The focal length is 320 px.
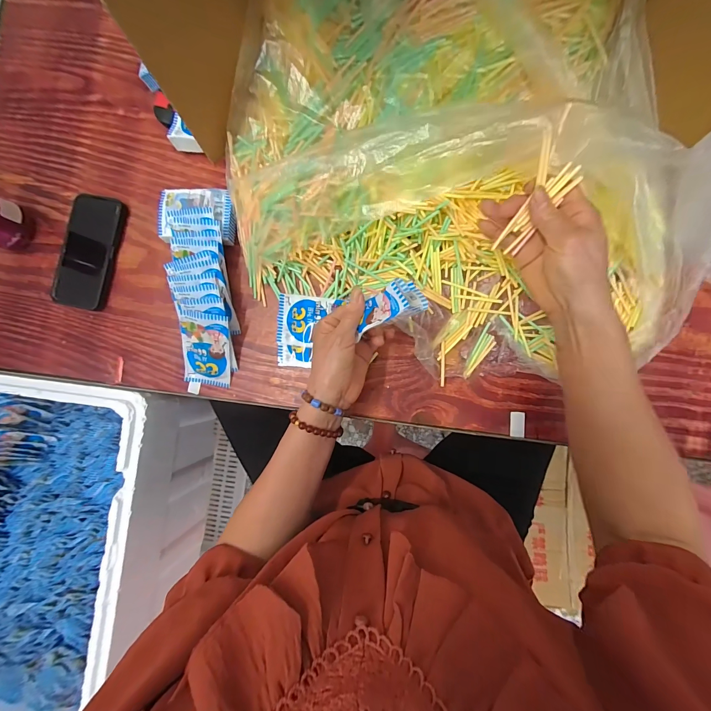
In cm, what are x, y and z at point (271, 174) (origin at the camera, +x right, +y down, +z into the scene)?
(-10.5, -22.7, 40.4)

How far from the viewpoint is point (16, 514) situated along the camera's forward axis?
0.572 m

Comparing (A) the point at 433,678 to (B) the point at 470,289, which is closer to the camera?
(A) the point at 433,678

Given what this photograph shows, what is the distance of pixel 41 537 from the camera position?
57.4 centimetres

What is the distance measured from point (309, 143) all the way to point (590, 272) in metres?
0.338

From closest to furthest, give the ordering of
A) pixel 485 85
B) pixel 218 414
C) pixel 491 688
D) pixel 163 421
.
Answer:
pixel 491 688 → pixel 485 85 → pixel 163 421 → pixel 218 414

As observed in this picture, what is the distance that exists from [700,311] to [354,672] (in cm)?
53.9

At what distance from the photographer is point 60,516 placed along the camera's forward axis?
578 mm

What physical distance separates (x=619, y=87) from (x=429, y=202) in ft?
0.674

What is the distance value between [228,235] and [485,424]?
1.420 ft

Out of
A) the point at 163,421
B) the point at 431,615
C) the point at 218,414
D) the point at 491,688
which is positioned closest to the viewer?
the point at 491,688

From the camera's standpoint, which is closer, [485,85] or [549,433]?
[485,85]

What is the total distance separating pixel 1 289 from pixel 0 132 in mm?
262

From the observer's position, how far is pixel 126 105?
503 millimetres

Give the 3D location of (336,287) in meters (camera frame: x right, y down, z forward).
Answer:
(-0.025, -0.093, 0.438)

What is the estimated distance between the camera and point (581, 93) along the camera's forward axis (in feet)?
1.020

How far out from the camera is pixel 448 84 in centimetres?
35.5

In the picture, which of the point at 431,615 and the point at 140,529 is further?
the point at 140,529

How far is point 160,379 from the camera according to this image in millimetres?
464

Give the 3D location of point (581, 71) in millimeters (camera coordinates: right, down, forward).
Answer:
(239, -300, 341)

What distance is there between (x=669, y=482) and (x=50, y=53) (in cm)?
99.4

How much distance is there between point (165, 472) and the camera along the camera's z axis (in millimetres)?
517

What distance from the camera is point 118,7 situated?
265mm
